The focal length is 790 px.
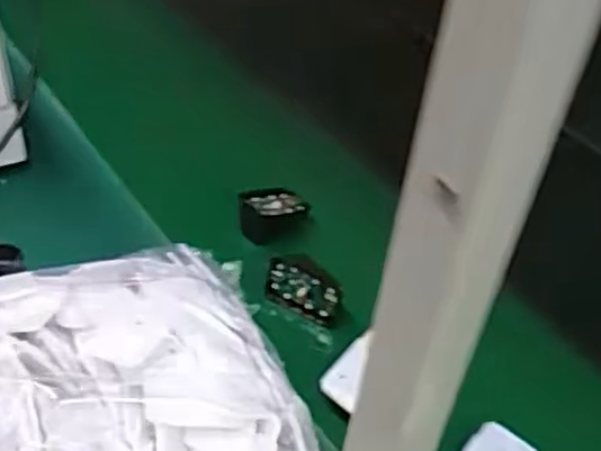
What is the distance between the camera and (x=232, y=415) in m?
0.515

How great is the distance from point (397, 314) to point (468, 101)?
126 mm

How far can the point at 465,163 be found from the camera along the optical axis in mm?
338

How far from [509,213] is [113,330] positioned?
311 millimetres

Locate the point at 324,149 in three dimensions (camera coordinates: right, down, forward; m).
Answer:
(0.051, -0.160, 1.721)

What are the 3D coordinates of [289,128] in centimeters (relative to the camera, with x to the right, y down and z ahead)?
(-2.4, -20.3, 171.4)

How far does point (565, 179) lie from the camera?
0.891 m

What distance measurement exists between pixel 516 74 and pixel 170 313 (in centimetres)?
33.2

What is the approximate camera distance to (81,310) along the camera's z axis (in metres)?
0.564

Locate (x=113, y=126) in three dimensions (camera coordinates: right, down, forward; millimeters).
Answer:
(-402, -209, 1704)

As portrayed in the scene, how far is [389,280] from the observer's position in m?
0.383

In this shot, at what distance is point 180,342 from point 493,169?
29.0 centimetres

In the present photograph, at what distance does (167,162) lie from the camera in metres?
1.767

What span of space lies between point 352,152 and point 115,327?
1.216 meters

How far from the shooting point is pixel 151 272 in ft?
1.961

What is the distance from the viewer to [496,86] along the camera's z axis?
0.312 metres

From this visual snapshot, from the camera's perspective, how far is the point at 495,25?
0.981ft
